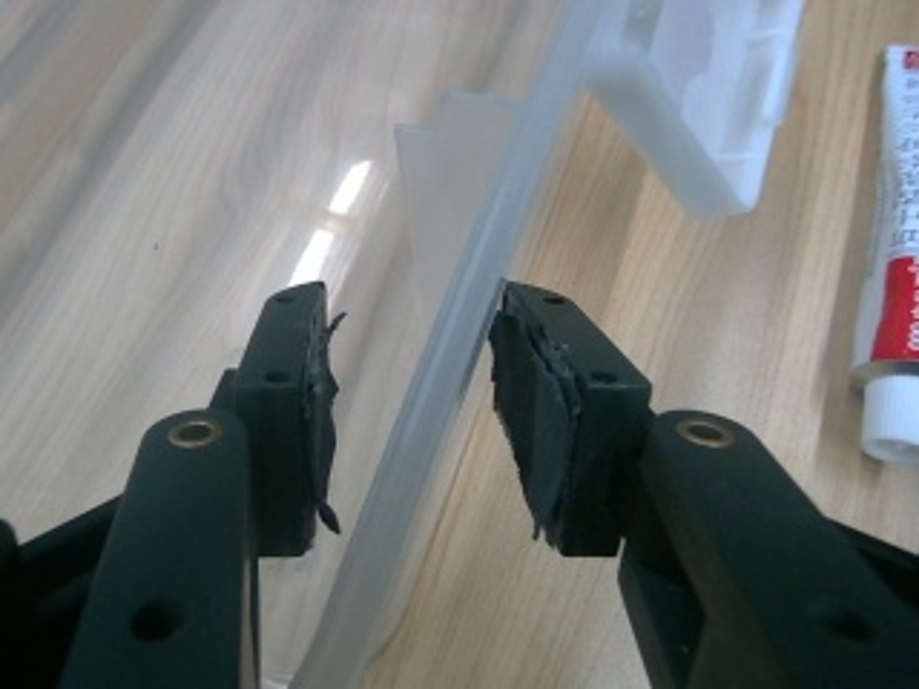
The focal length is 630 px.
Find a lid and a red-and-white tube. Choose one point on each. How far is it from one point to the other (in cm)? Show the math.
Lid: pixel (906, 397), depth ≈ 13.6 cm
Red-and-white tube: pixel (917, 322), depth ≈ 14.0 cm
Offset in the image plane ≈ 1.8 cm
Depth offset = 14.0 - 13.6 = 0.4 cm
Straight-line distance = √(offset in the image plane² + depth offset²) = √(1.8² + 0.4²) = 1.8 cm
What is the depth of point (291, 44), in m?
0.232
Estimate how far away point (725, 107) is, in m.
0.130
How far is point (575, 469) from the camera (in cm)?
7.3
